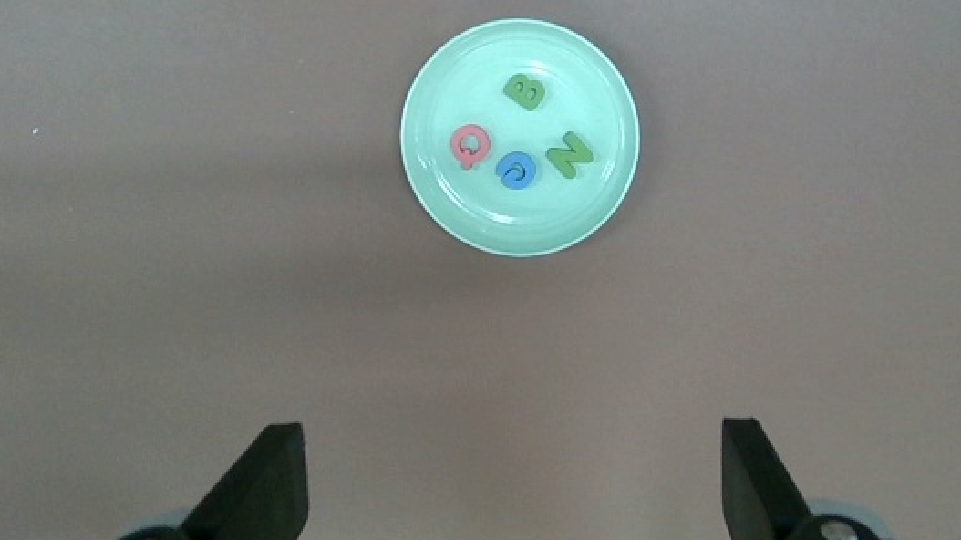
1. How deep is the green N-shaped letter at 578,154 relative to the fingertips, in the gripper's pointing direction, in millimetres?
approx. 448mm
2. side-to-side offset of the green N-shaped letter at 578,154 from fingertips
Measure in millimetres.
31mm to the right
